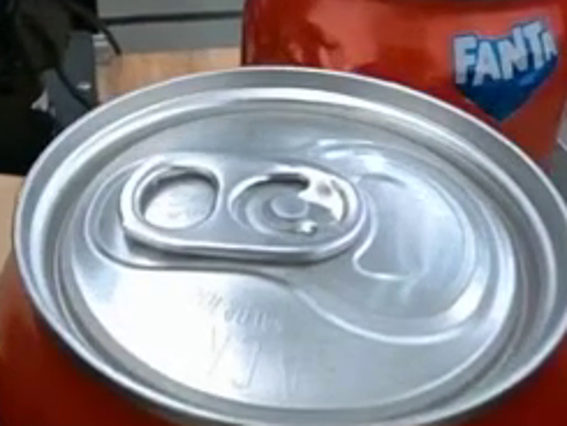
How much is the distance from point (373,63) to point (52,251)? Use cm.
7.3 cm
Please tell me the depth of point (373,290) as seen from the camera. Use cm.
7.2 cm
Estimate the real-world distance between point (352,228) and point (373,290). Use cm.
0.7 cm
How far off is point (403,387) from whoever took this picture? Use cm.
6.5 cm
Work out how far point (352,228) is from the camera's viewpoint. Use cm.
7.6 cm
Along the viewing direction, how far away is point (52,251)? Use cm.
7.0 cm
